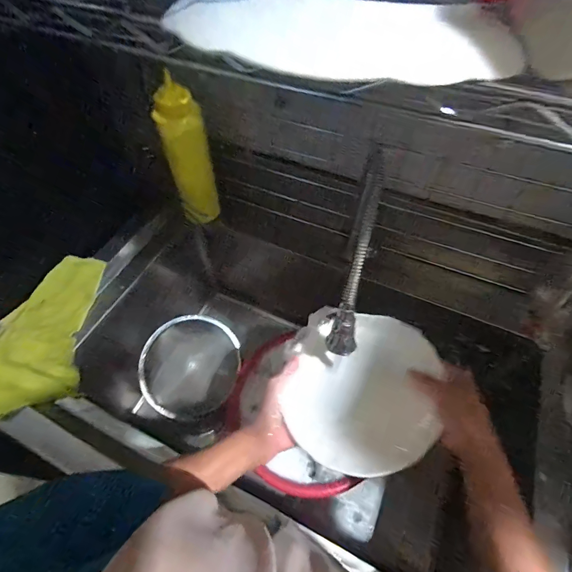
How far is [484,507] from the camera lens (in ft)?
1.071

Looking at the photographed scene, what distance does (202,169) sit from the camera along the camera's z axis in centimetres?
63.8

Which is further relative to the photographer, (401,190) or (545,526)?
(401,190)

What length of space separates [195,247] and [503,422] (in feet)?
2.135

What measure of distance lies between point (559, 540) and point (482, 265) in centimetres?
37.1

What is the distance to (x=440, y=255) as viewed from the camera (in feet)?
1.910

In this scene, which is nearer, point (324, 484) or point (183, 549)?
point (183, 549)

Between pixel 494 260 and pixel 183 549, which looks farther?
pixel 494 260

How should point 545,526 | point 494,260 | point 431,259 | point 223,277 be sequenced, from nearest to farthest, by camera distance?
1. point 545,526
2. point 494,260
3. point 431,259
4. point 223,277

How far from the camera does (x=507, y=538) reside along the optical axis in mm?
300

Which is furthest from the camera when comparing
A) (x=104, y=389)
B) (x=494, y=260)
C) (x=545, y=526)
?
(x=104, y=389)

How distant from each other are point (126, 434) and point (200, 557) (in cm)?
32.5

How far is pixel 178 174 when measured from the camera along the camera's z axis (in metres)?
0.618

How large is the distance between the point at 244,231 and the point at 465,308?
0.483 metres

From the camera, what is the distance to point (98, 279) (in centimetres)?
63.0

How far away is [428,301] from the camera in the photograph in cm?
61.2

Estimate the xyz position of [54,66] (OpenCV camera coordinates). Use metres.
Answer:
(-0.291, -0.276, 0.419)

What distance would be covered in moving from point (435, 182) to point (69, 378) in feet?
2.202

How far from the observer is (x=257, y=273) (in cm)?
83.4

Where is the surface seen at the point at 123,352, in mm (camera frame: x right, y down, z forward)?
(-340, 140, 698)

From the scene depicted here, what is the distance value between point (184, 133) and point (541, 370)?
2.264 feet

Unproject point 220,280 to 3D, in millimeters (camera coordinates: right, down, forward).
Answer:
(-162, -13, 818)

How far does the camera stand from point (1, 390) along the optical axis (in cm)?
52.4
